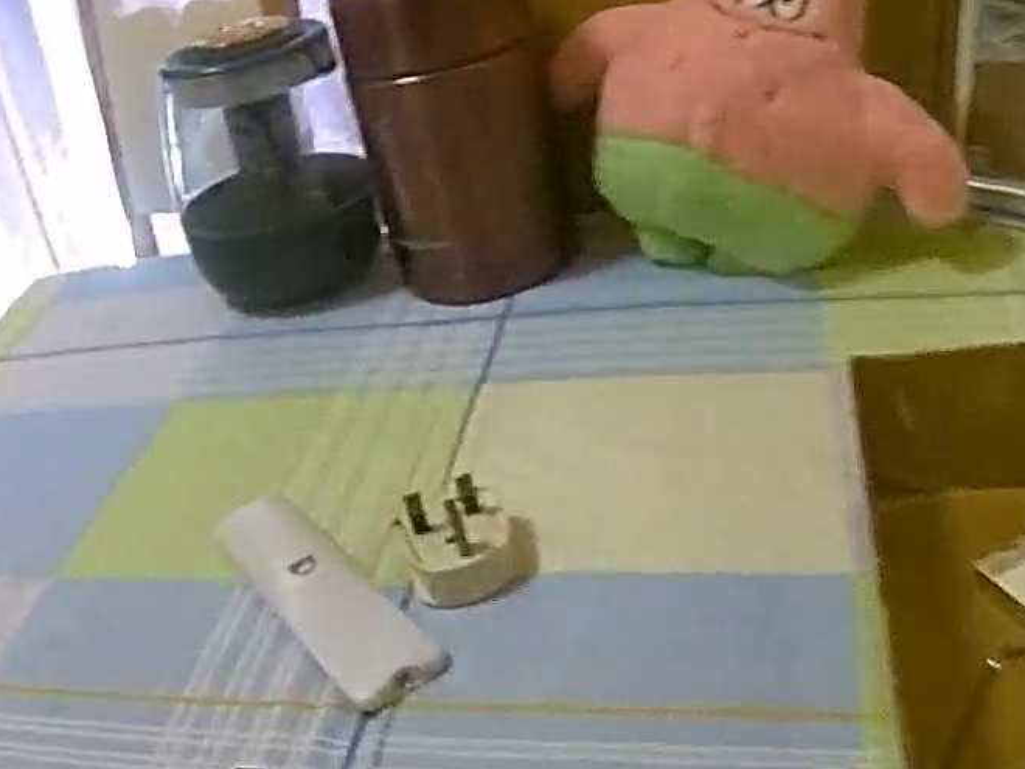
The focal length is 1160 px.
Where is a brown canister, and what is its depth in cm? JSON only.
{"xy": [434, 31], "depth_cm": 58.3}
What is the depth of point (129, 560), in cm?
51.7
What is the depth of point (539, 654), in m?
0.424
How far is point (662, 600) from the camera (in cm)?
43.5
